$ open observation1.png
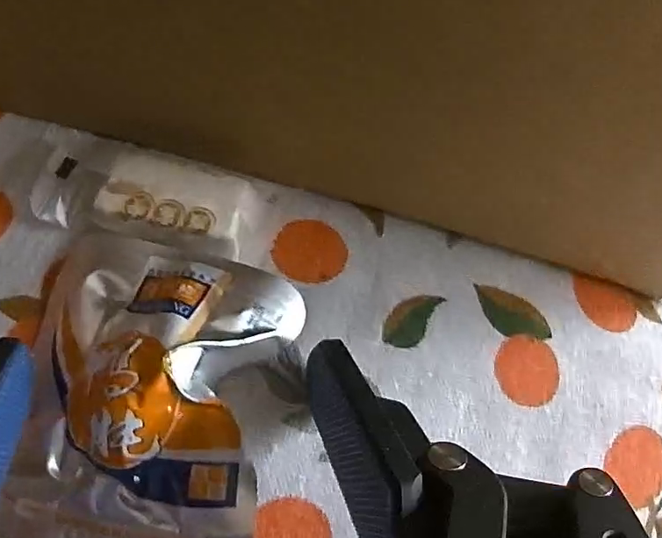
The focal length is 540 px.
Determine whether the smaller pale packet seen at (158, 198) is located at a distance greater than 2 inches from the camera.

Yep

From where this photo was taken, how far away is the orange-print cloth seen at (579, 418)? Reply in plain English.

5.3 inches or so.

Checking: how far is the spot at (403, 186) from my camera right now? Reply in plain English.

I'd estimate 5.6 inches.

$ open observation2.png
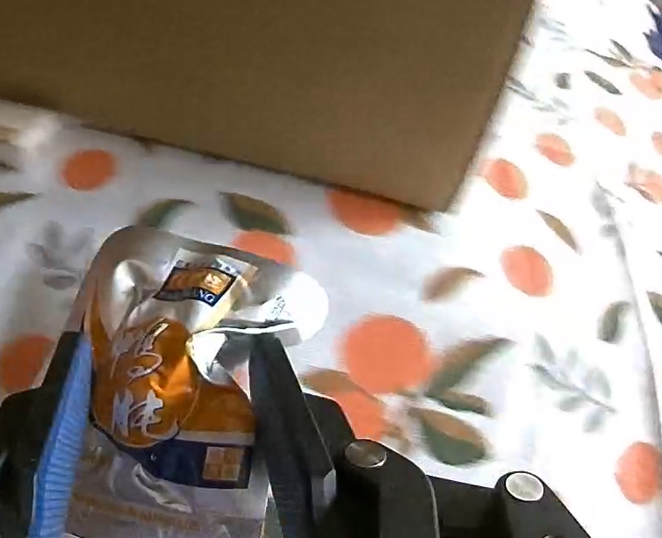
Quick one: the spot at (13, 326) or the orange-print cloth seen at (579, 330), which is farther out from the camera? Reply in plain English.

the orange-print cloth seen at (579, 330)

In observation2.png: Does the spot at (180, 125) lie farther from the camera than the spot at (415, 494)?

Yep

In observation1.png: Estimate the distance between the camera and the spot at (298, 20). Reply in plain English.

4.1 inches, roughly.

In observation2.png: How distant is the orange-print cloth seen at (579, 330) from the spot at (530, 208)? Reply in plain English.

~2.0 inches

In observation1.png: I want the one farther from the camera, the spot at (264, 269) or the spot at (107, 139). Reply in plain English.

The spot at (107, 139) is farther.

